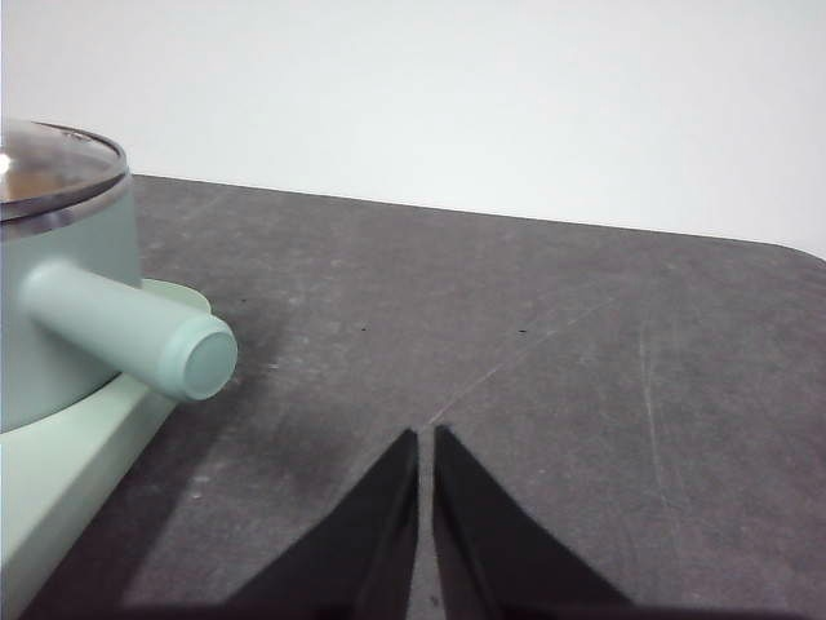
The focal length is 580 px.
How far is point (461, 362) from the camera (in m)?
0.421
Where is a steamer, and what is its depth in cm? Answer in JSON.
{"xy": [57, 283], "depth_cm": 22.2}
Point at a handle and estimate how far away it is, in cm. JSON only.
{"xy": [129, 332], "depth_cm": 19.9}
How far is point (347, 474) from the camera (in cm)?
31.2
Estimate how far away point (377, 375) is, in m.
0.397
